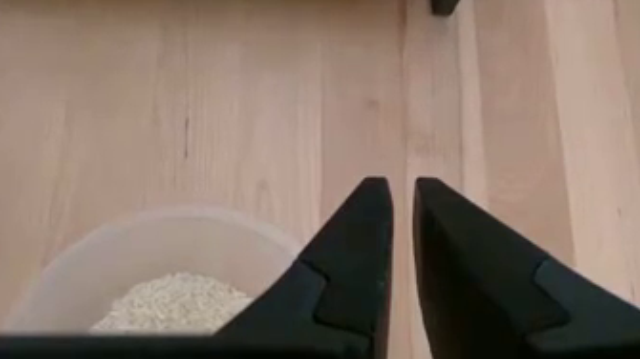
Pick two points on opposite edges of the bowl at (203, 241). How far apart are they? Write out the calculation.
True span: about 11.4 cm
Edge pixels: (30, 289), (288, 236)
Span in pixels = sqrt((288 - 30)^2 + (289 - 236)^2) = 263 px
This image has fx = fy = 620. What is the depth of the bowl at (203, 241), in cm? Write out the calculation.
Depth = focal length * true span / span in pixels = 620 * 11.4 / 263 = 26.9 cm
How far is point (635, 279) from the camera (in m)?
0.344
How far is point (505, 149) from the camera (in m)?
0.360
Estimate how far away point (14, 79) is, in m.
0.338
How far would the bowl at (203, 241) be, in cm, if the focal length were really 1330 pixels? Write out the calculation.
Depth = focal length * true span / span in pixels = 1330 * 11.4 / 263 = 57.7 cm
